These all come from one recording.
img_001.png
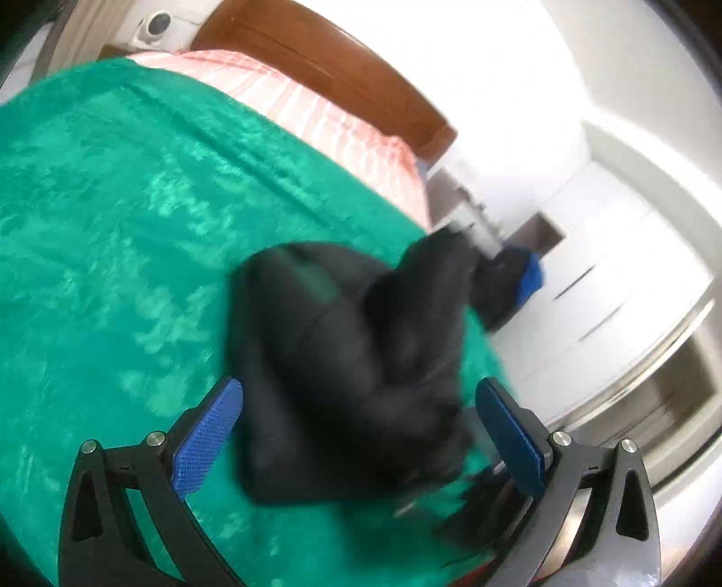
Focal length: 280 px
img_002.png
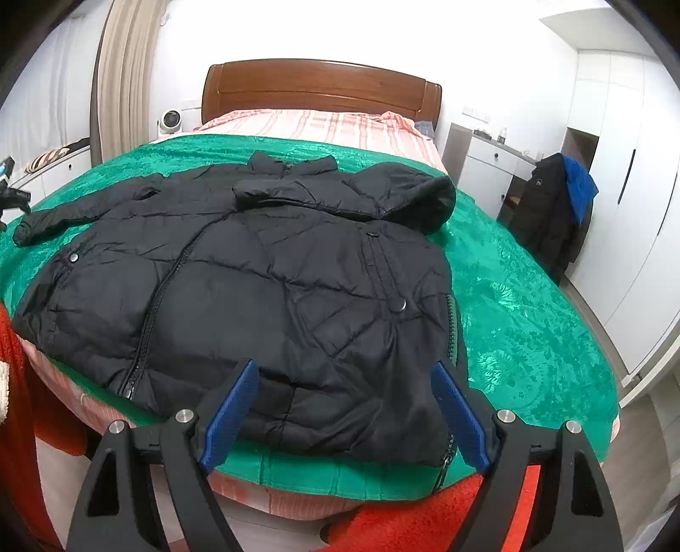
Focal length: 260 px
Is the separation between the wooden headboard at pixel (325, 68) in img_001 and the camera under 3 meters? Yep.
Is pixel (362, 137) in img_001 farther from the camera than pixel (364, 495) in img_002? Yep.
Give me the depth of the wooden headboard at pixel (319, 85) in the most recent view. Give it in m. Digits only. 1.509
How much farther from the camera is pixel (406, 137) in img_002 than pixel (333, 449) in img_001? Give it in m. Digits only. 1.268
